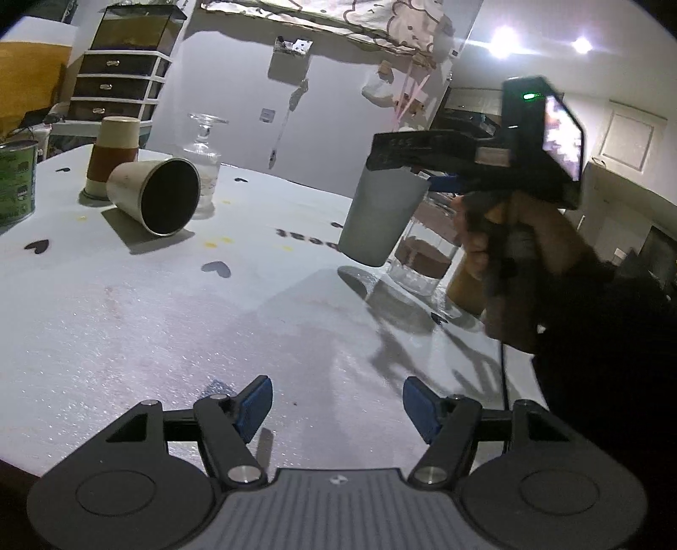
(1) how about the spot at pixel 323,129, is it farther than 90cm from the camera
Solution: Yes
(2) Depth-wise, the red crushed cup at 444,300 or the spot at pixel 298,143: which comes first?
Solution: No red crushed cup visible
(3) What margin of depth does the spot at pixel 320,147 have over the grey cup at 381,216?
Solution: 84.2cm
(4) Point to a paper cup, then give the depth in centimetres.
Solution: 112,157, 28.2cm
